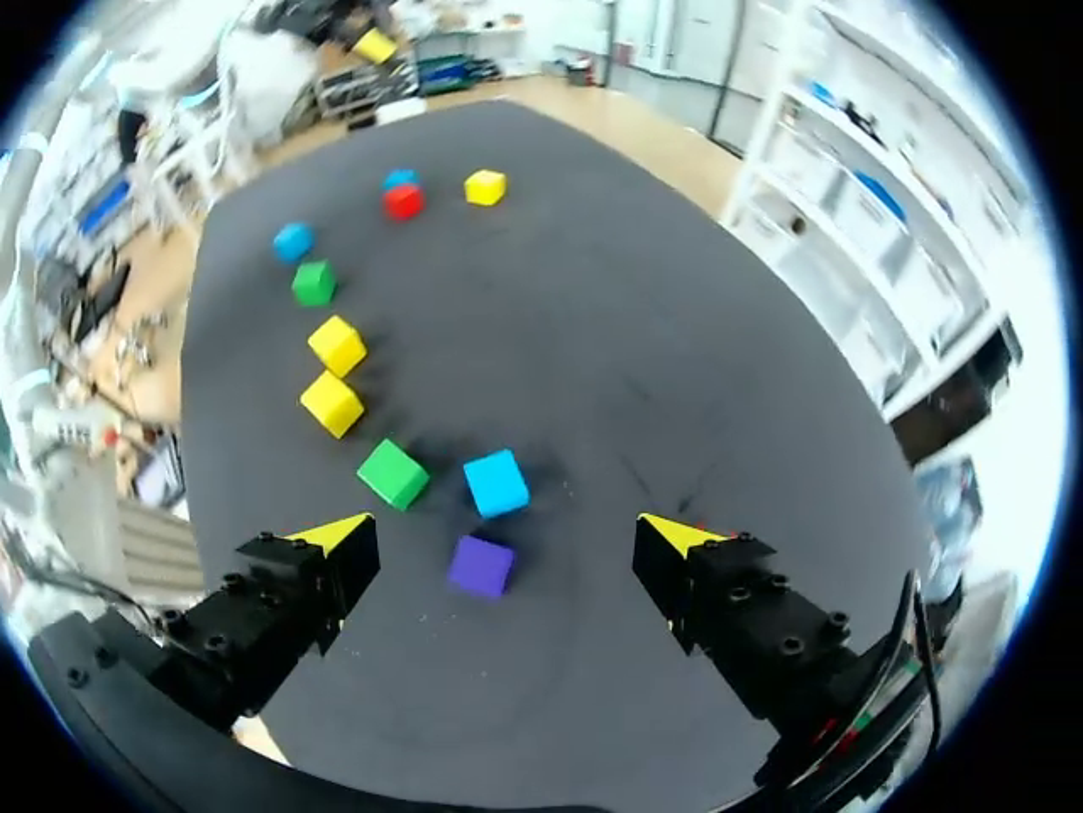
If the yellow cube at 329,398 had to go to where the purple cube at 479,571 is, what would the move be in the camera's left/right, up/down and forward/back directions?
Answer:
Right 10.7 centimeters, down 9.3 centimeters and back 4.3 centimeters.
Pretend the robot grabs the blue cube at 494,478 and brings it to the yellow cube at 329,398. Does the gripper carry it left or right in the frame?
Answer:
Left.
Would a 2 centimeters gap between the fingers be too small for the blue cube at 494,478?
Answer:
Yep.
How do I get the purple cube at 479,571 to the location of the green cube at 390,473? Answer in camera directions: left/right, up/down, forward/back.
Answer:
Left 5.5 centimeters, up 4.9 centimeters and forward 2.4 centimeters.
